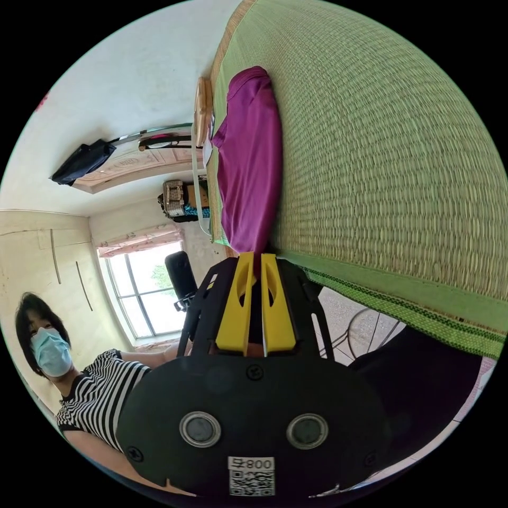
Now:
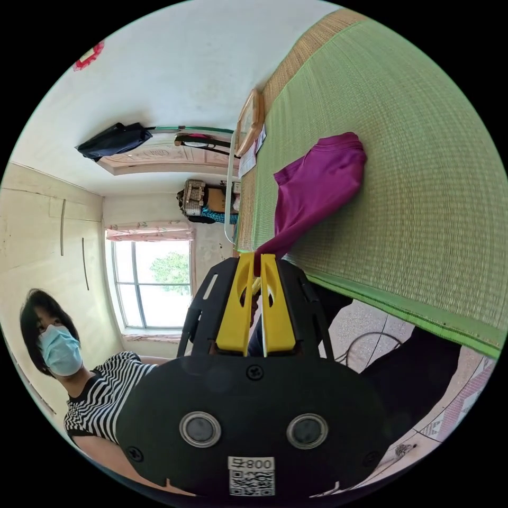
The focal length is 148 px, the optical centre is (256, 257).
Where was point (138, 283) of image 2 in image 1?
[139, 294]
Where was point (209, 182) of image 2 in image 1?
[185, 179]
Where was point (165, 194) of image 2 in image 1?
[146, 201]
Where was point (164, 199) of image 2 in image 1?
[146, 206]
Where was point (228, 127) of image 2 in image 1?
[186, 120]
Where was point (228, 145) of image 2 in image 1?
[189, 138]
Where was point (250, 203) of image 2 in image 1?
[215, 190]
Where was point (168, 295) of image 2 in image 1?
[173, 299]
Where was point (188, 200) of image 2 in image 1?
[168, 202]
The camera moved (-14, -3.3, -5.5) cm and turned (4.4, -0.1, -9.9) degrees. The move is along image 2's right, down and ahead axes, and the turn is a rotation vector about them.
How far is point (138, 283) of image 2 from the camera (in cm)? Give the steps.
Match in image 1: (139, 294)
Lens distortion: too large to triangulate
Depth ≈ 318.7 cm
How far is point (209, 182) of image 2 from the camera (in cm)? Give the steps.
Match in image 1: (185, 179)
Lens distortion: too large to triangulate
Depth ≈ 245.5 cm
